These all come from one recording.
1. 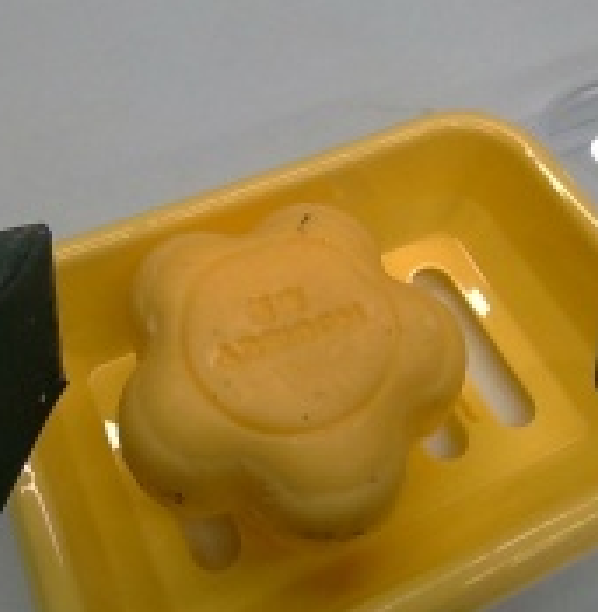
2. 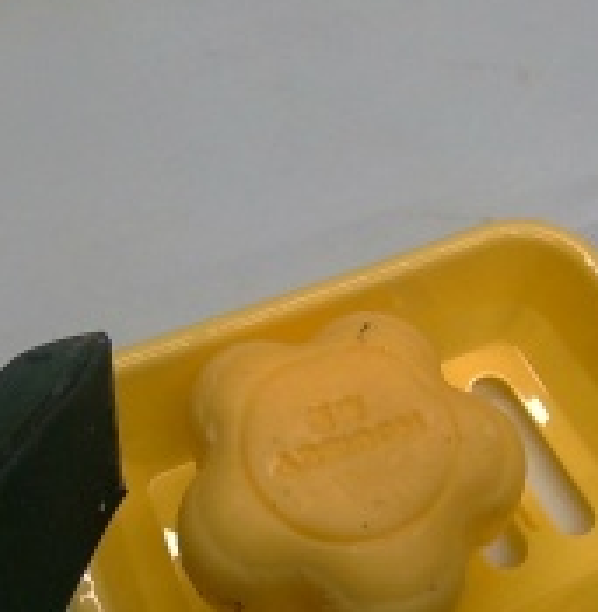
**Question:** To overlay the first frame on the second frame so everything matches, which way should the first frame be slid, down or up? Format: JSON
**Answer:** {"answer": "down"}

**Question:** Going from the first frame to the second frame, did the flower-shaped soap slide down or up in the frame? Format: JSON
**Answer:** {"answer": "down"}

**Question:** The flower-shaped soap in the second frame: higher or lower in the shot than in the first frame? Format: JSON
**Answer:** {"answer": "lower"}

